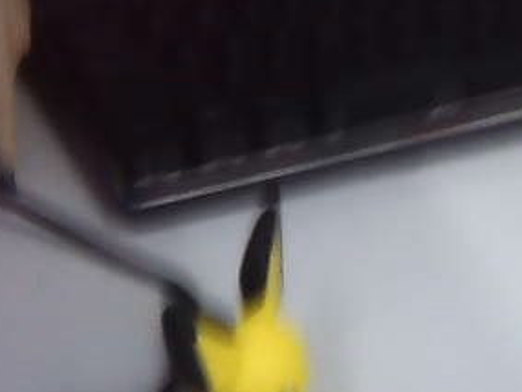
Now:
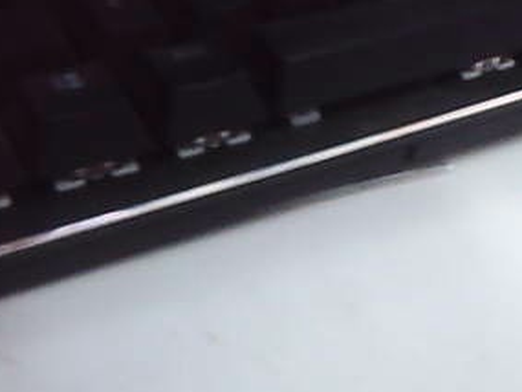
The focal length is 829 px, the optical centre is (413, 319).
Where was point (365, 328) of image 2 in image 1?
[364, 251]
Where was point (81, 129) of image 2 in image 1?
[217, 138]
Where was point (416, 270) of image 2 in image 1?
[395, 224]
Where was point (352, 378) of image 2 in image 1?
[355, 274]
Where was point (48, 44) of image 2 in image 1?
[199, 96]
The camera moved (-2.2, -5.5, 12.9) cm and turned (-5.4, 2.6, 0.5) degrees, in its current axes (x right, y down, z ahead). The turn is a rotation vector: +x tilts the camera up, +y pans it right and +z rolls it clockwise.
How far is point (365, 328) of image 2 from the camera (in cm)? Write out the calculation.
Match in image 1: (364, 251)
Lens distortion: small
With the camera's turn undone = (364, 251) rotated by (5.4, -2.6, -0.5) degrees = (324, 172)
Shift in y = 172 - 328 = -156 px
Pixels from centre = 172 - 319 = -147 px
Depth = (focal length × move down - pixels from centre × move ahead) / shift = (829 × (-5.5) - (-147) × 12.9) / (-156) = (-4559.5 - (-1896.3)) / (-156) = -2663.2 / (-156) = 17.1 cm
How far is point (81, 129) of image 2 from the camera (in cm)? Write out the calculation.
Match in image 1: (217, 138)
Lens distortion: small
With the camera's turn undone = (217, 138) rotated by (5.4, -2.6, -0.5) degrees = (169, 53)
Shift in x = 169 - 81 = 88 px
Pixels from centre = 169 - 413 = -244 px
Depth = (focal length × move right - pixels from centre × move ahead) / shift = (829 × (-2.2) - (-244) × 12.9) / 88 = (-1823.8 - (-3147.6)) / 88 = 1323.8 / 88 = 15.0 cm
